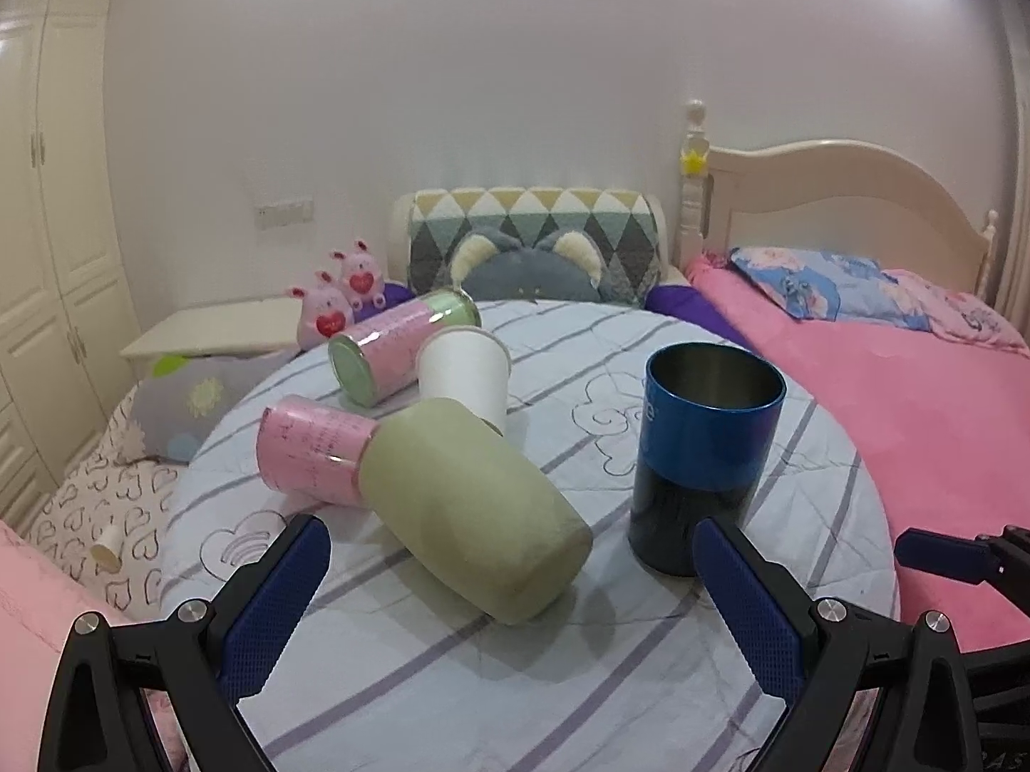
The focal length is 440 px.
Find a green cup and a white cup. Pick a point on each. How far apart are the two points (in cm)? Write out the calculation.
Green cup: pixel (472, 507), depth ≈ 18.1 cm
White cup: pixel (465, 375), depth ≈ 28.8 cm
Offset across the image ≈ 6.1 cm
Depth offset = 28.8 - 18.1 = 10.7 cm
Straight-line distance = sqrt(offset across the image^2 + depth offset^2) = sqrt(6.1^2 + 10.7^2) = 12.3 cm
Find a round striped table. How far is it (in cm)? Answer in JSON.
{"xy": [519, 692], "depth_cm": 15.9}
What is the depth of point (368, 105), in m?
1.056
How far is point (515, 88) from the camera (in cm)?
102.6
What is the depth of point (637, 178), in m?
1.152
